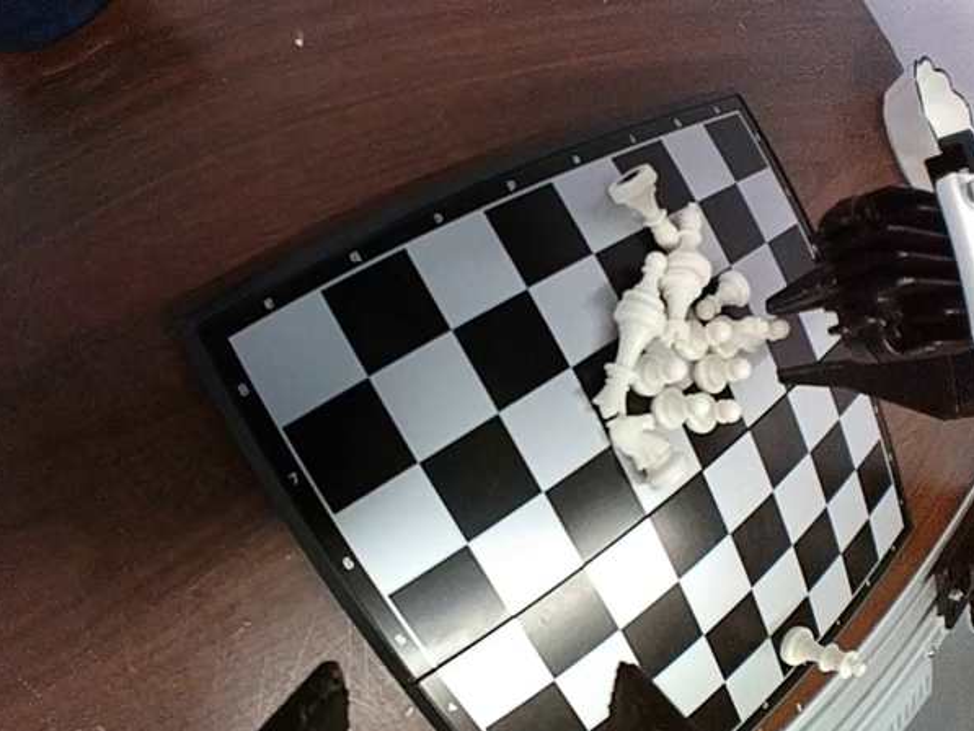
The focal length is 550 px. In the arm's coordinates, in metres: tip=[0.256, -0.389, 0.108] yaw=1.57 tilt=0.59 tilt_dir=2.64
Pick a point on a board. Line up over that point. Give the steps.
Board: at (403, 376)
Spot straight below the gripper: (402, 591)
Gap right in the image: about -0.001 m
Gap up in the image: about 0.070 m
Image right, in the arm's axes = (cos(yaw), sin(yaw)) = (cos(1.57), sin(1.57)) = (0.001, 1.000)
Image up, in the arm's axes = (-sin(yaw), cos(yaw)) = (-1.000, 0.001)
Move = gap right * image right + gap up * image up = -0.001 * (0.001, 1.000) + 0.070 * (-1.000, 0.001) = (-0.070, -0.001) m
Target = tip + move = (0.256, -0.389) + (-0.070, -0.001) = (0.186, -0.390) m
Distance to move = sqrt((-0.070)^2 + (-0.001)^2) = 0.070 m
Lined up before the move (within 0.02 m)? 0.070 >= 0.02, so no
